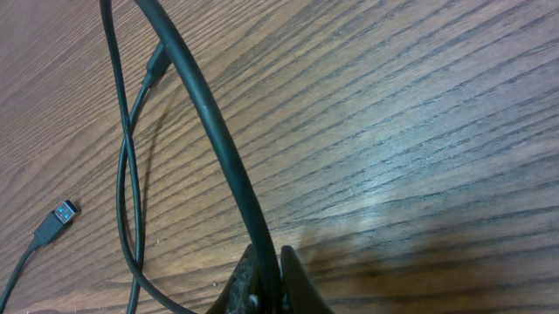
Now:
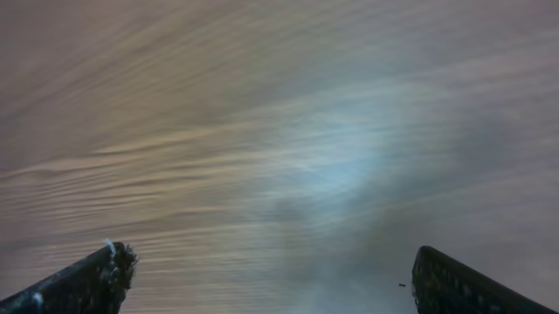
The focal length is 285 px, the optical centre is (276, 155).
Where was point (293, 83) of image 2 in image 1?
[441, 133]
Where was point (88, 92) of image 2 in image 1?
[104, 190]
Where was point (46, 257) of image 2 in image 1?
out of view
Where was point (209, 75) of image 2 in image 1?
[275, 142]
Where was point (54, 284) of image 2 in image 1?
on the gripper
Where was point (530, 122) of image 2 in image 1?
out of view
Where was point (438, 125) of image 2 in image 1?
out of view
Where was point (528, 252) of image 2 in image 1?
out of view
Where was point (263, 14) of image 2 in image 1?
[350, 31]
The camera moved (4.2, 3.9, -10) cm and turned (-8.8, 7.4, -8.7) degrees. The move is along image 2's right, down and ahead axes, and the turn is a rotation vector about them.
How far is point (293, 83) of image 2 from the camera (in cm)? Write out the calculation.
In image 1: (441, 133)
Lens distortion: small
Without the rotation = (441, 133) rotated by (8.8, -7.4, 8.7) degrees = (402, 113)
Parallax in x = 402 - 293 = 109 px
Pixels from centre = 402 - 276 = 126 px
Depth = (focal length × move right - pixels from centre × move ahead) / parallax = (285 × 4.2 - 126 × (-10)) / 109 = (1197 - (-1260)) / 109 = 2457 / 109 = 22.5 cm
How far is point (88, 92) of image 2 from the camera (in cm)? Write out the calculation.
In image 1: (104, 190)
Lens distortion: small
Without the rotation = (104, 190) rotated by (8.8, -7.4, 8.7) degrees = (49, 116)
Parallax in x = 49 - 88 = -39 px
Pixels from centre = 49 - 276 = -227 px
Depth = (focal length × move right - pixels from centre × move ahead) / parallax = (285 × 4.2 - (-227) × (-10)) / (-39) = (1197 - 2270) / (-39) = -1073 / (-39) = 27.5 cm
